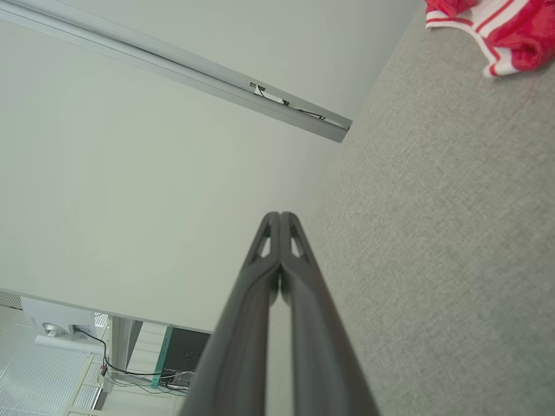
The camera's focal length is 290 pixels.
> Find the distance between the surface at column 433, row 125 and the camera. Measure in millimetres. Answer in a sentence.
The z-distance from the camera to the surface at column 433, row 125 is 214 mm.
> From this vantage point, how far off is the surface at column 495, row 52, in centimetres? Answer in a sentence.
Relative to the camera, the surface at column 495, row 52 sits at a depth of 17.4 cm.
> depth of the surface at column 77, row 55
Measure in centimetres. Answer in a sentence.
The surface at column 77, row 55 sits 59.7 cm from the camera.
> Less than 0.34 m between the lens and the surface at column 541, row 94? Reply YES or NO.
YES
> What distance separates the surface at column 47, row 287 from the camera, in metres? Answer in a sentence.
The surface at column 47, row 287 appears at a camera distance of 1.079 m.
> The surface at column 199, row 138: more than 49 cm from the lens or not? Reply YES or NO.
YES
